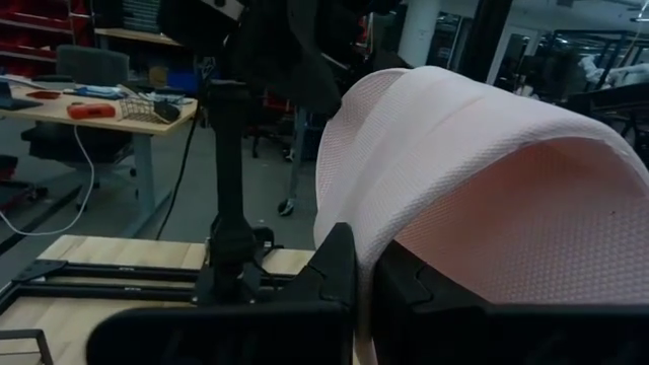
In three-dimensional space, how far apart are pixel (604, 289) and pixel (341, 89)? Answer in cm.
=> around 18.5 cm
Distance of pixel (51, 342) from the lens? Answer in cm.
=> around 52.6 cm
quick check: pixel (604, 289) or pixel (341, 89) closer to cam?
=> pixel (604, 289)
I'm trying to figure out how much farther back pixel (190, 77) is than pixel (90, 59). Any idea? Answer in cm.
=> around 195.7 cm
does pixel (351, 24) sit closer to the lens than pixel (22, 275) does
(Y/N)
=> Y
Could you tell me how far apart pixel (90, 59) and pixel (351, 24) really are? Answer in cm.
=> around 280.2 cm
